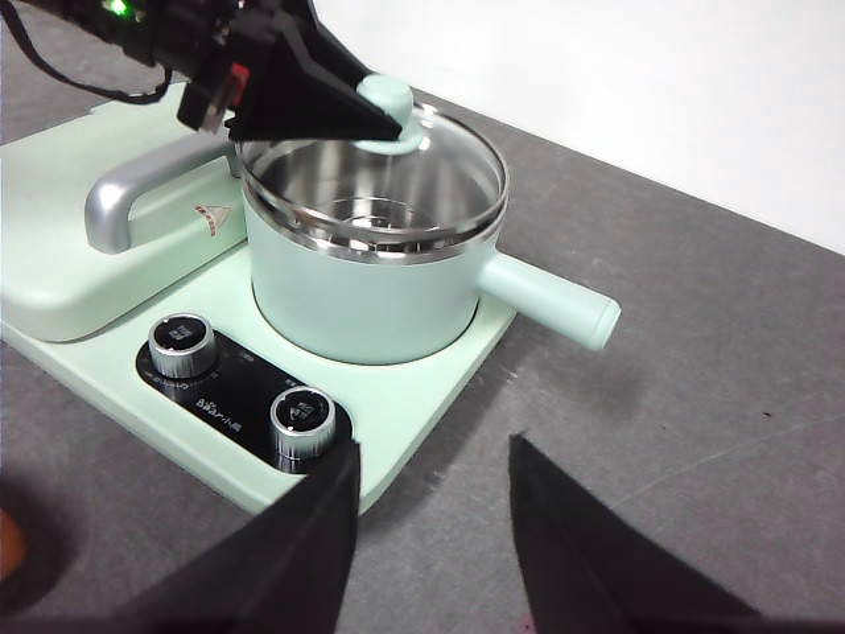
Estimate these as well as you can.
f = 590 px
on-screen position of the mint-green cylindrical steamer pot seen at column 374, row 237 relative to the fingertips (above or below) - above
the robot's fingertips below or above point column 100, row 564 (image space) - above
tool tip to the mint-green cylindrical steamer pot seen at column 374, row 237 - 19.1 cm
